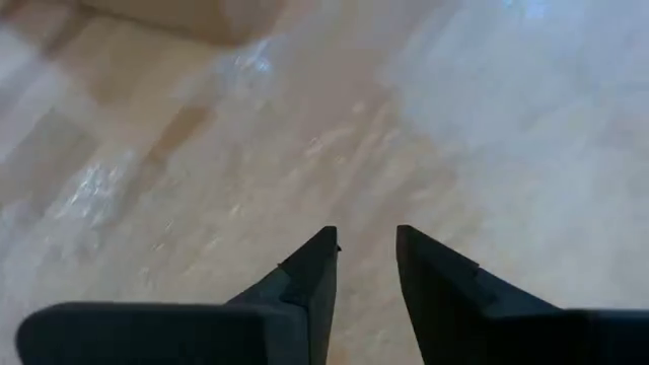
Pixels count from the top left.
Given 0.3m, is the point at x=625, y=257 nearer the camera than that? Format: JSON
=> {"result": true}
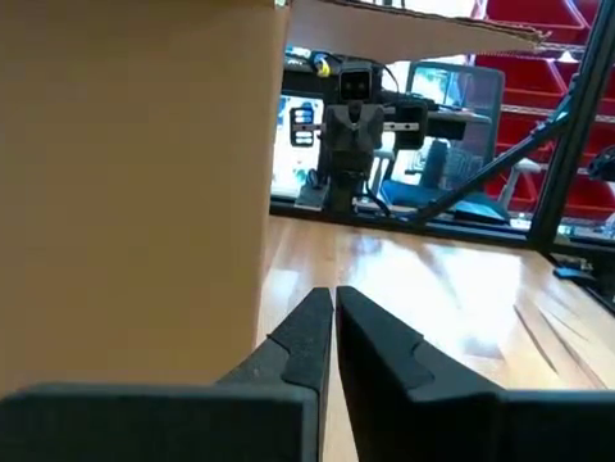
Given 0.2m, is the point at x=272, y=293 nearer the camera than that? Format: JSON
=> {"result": false}
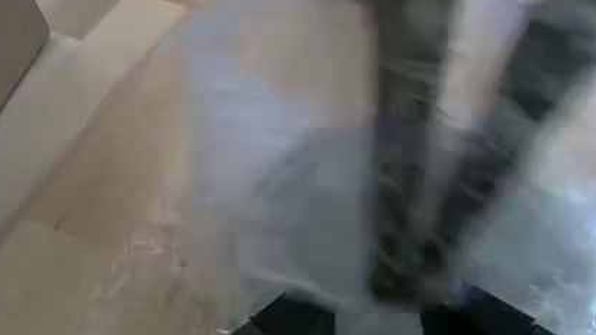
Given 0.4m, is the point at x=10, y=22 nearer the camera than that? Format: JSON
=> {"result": true}
